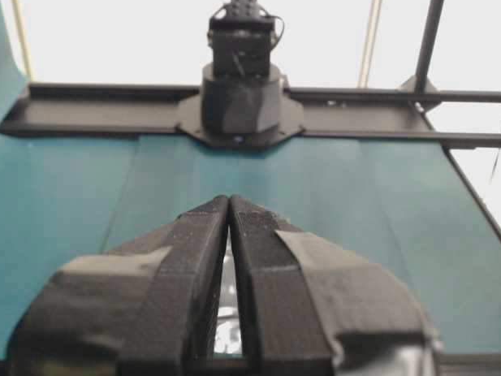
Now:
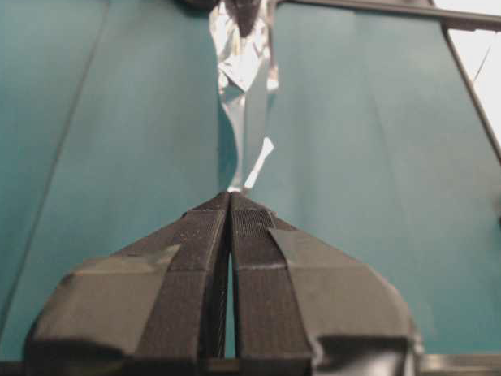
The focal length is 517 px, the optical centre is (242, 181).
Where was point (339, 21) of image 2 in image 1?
[346, 149]
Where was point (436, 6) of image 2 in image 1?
[435, 130]
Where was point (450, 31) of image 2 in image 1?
[451, 151]
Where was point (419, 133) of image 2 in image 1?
[432, 242]
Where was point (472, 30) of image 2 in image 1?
[473, 148]
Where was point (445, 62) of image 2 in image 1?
[450, 178]
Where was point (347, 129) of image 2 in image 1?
[362, 243]
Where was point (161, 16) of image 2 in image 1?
[183, 156]
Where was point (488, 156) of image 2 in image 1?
out of view
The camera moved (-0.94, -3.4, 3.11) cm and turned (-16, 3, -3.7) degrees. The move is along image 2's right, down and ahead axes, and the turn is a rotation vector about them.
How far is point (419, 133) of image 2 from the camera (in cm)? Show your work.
Match in image 1: (432, 242)
Lens distortion: small
Without the rotation = (432, 242) rotated by (16, -3, 3.7) degrees = (403, 108)
Disparity in y = 108 − 133 = -25 px
Pixels from centre = 108 − 181 = -73 px
Depth = (focal length × move down − pixels from centre × move ahead) / disparity = (517 × (-3.4) − (-73) × 3.11) / (-25) = (-1757.8 − (-227.03)) / (-25) = -1530.77 / (-25) = 61.2 cm
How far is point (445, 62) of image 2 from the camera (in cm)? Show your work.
Match in image 1: (450, 178)
Lens distortion: small
Without the rotation = (450, 178) rotated by (16, -3, 3.7) degrees = (431, 44)
Disparity in y = 44 − 62 = -18 px
Pixels from centre = 44 − 181 = -137 px
Depth = (focal length × move down − pixels from centre × move ahead) / disparity = (517 × (-3.4) − (-137) × 3.11) / (-18) = (-1757.8 − (-426.07)) / (-18) = -1331.73 / (-18) = 74.0 cm
